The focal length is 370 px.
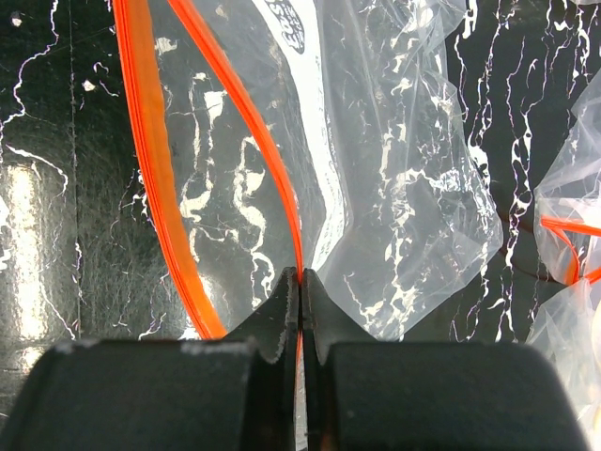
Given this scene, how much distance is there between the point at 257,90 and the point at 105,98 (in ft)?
0.338

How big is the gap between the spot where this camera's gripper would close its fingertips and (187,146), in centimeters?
16.1

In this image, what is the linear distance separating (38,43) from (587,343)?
47.8 centimetres

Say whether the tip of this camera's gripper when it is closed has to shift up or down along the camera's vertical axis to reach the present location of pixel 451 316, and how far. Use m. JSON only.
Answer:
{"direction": "down", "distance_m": 0.068}

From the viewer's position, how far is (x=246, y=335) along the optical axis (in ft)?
0.273

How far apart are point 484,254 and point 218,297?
0.264m

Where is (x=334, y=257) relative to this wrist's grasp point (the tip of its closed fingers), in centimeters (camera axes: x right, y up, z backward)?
(2.8, -0.5, -16.7)

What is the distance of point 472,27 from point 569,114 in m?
0.148

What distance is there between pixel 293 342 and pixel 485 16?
362 millimetres

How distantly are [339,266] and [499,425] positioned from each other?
29.0cm

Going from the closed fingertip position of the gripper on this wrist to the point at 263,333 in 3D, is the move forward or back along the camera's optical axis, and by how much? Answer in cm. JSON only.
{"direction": "back", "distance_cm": 6.5}

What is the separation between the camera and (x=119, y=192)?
0.833 feet

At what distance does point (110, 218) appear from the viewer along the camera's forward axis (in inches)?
10.03

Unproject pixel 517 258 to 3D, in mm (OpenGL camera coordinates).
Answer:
(227, -31, -387)

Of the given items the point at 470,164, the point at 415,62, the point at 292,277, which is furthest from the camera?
the point at 470,164

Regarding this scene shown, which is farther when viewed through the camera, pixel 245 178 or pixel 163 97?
pixel 245 178

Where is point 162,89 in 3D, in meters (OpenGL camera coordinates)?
(-0.097, 0.096, -0.251)

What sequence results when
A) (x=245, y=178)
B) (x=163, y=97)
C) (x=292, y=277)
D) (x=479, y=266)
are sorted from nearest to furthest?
1. (x=292, y=277)
2. (x=163, y=97)
3. (x=245, y=178)
4. (x=479, y=266)

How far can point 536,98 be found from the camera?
358 millimetres

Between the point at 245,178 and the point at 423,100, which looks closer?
the point at 245,178

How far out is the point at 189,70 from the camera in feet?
0.835

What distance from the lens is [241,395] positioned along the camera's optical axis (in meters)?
0.035

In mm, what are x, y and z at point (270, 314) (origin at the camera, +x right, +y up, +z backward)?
(-9, -22, -97)

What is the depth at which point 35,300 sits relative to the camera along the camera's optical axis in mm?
248

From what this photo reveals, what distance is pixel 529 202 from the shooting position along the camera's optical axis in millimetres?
379

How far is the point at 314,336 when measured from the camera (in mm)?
82
